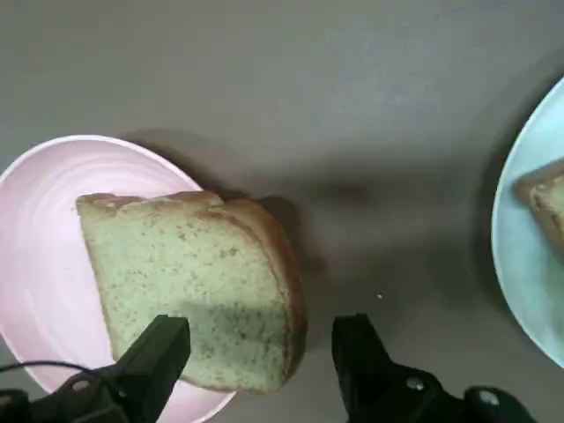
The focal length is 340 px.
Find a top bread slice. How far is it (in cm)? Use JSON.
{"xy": [195, 256], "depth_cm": 16.5}
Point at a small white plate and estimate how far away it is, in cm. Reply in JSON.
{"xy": [530, 269], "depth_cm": 16.3}
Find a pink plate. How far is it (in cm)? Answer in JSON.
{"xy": [51, 321], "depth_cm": 24.7}
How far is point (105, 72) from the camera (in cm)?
20.8
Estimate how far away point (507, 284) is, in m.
0.161
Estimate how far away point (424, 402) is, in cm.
8.5
